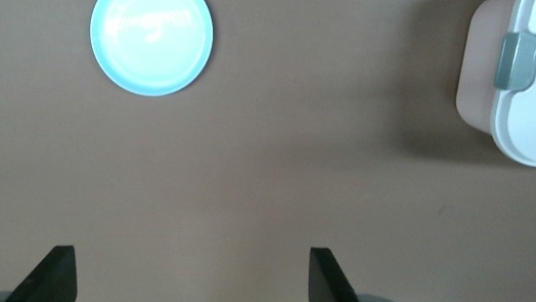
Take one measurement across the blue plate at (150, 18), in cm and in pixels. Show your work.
Actual size ≈ 18.2 cm
Opposite edges: (91, 32), (212, 32)
Apparent size = 212 − 91 = 121 px
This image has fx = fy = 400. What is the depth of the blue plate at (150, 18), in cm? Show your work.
Depth = focal length × actual size / apparent size = 400 × 18.2 / 121 = 60.2 cm
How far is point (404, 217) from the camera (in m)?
0.643
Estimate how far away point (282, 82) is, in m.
0.612
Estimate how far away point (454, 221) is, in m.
0.640
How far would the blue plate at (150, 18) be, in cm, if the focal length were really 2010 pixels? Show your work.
Depth = focal length × actual size / apparent size = 2010 × 18.2 / 121 = 302.3 cm
